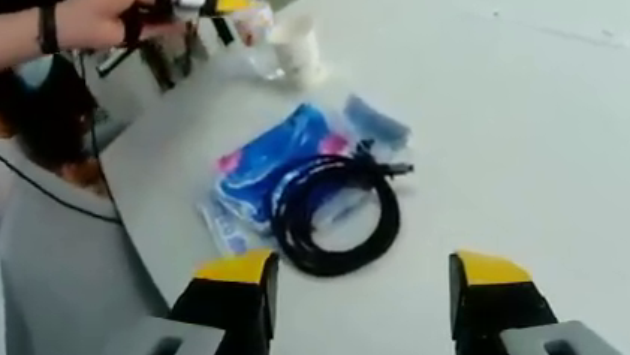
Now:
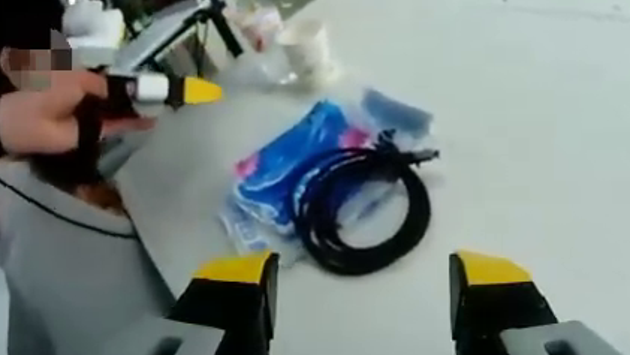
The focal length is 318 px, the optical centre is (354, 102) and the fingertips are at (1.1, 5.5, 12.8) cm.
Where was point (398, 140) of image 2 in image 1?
[376, 150]
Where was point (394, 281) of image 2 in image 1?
[365, 285]
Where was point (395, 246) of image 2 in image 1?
[366, 251]
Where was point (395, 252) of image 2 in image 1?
[365, 257]
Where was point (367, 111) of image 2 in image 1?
[348, 119]
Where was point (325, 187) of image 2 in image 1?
[303, 190]
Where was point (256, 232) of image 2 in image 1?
[235, 228]
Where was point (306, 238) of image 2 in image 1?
[281, 238]
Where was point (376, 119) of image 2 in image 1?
[356, 127]
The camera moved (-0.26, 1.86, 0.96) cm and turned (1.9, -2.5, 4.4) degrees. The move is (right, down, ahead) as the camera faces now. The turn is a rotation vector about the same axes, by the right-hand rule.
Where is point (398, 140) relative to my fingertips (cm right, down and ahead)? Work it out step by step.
In image 1: (376, 150)
Lens distortion: small
Without the rotation = (376, 150) rotated by (-1.9, 2.5, -4.4) degrees = (394, 159)
Disparity in y = 159 - 140 = 19 px
Pixels from centre = 159 - 102 = 57 px
Depth = (focal length * move down - pixels from centre * move ahead) / disparity = (318 * 1.86 - 57 * 0.96) / 19 = (591.48 - 54.72) / 19 = 536.76 / 19 = 28.3 cm
Right of the camera = (x - centre x) * depth / focal length = (398 - 354) * 28.3 / 318 = 3.9 cm
Down from the camera = (y - centre y) * depth / focal length = (140 - 102) * 28.3 / 318 = 3.4 cm
Offset = (right, down, depth) - fingertips = (3.9, 3.4, 28.3) - (1.1, 5.5, 12.8) = (2.8, -2.1, 15.5) cm
Between the fingers? no
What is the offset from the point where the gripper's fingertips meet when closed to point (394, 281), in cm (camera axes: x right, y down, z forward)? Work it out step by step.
In image 1: (365, 285)
Lens distortion: too large to triangulate
Estimated depth: about 19.9 cm
Right of the camera: about 2.9 cm
Down from the camera: about 12.7 cm
Offset = (right, down, depth) - fingertips = (2.9, 12.7, 19.9) - (1.1, 5.5, 12.8) = (1.8, 7.2, 7.1) cm
Between the fingers? no
